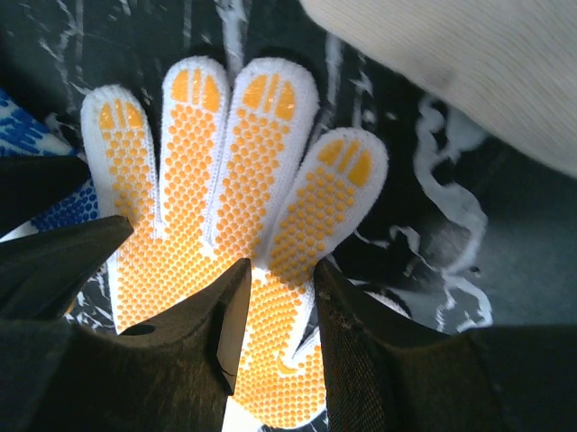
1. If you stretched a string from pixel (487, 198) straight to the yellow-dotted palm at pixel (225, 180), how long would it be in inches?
4
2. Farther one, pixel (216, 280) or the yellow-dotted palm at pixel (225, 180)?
yellow-dotted palm at pixel (225, 180)
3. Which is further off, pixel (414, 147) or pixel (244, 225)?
pixel (244, 225)
